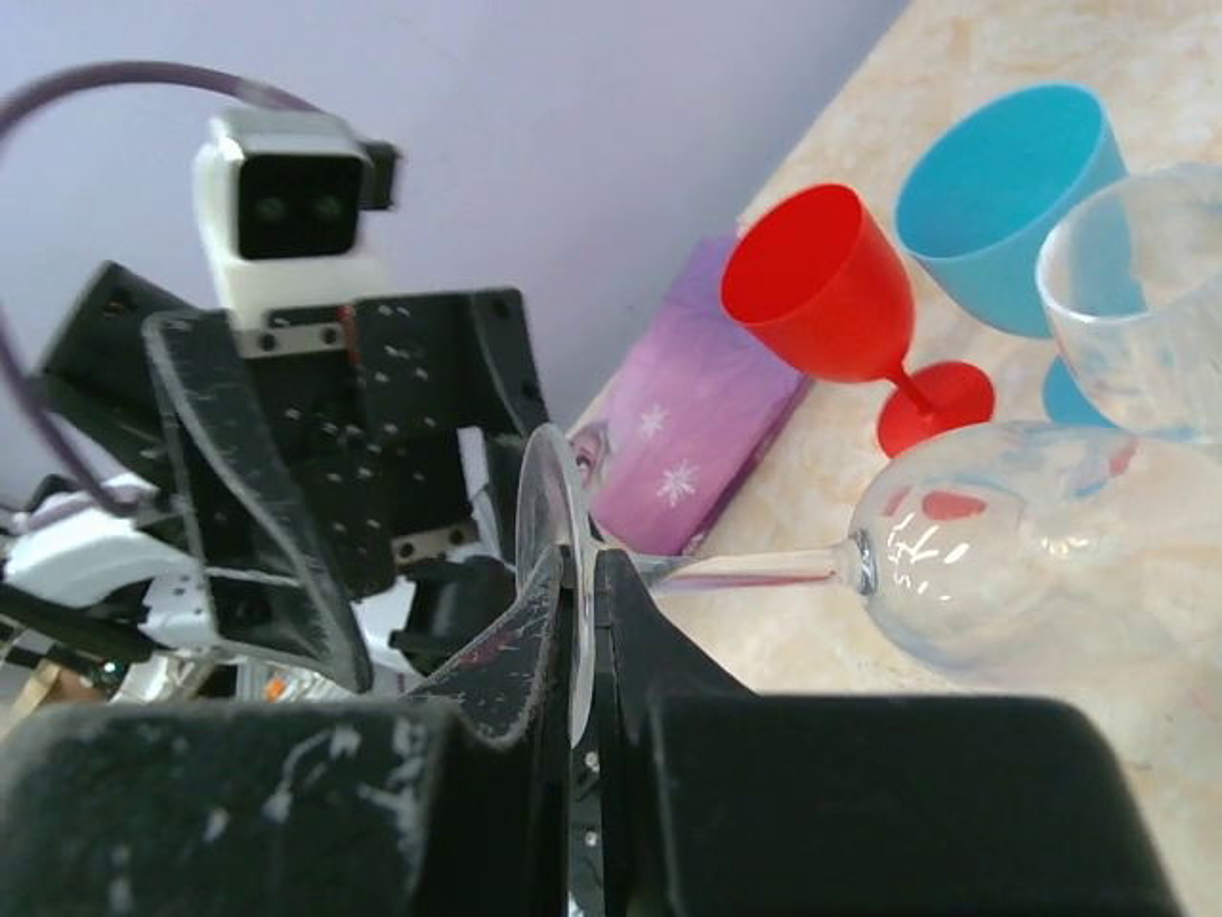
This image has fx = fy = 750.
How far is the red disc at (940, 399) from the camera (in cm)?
44.6
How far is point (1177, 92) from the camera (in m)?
0.444
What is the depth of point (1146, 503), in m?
0.170
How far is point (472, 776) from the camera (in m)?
0.037
